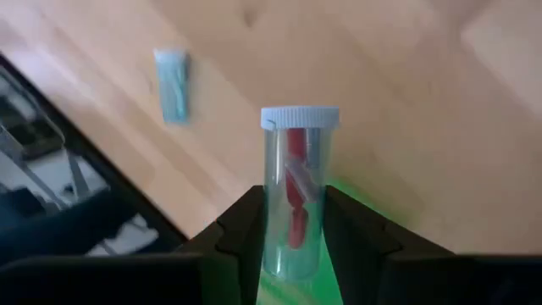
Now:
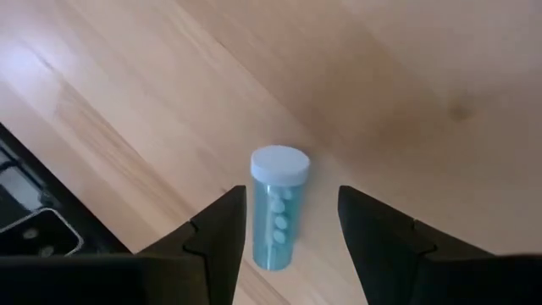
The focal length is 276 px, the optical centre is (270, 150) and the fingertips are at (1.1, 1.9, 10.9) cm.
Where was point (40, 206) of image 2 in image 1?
[35, 116]
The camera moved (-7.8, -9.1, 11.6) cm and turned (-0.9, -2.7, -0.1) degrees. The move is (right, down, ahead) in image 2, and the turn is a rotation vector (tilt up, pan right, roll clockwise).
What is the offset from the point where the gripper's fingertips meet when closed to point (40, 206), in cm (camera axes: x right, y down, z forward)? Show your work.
Match in image 1: (35, 116)
Lens distortion: small
Without the rotation = (35, 116) rotated by (0.9, 2.7, 0.1) degrees = (56, 113)
Shift in y = 113 - 206 = -93 px
Pixels from centre = 113 - 150 = -37 px
Depth = (focal length * move down - pixels from centre * move ahead) / shift = (276 * (-9.1) - (-37) * 11.6) / (-93) = (-2511.6 - (-429.2)) / (-93) = -2082.4 / (-93) = 22.4 cm
Right of the camera ≈ -18.9 cm
Down from the camera ≈ 4.6 cm
Offset = (right, down, depth) - fingertips = (-18.9, 4.6, 22.4) - (1.1, 1.9, 10.9) = (-20.0, 2.7, 11.5) cm
Is that point where the fingertips would close? no
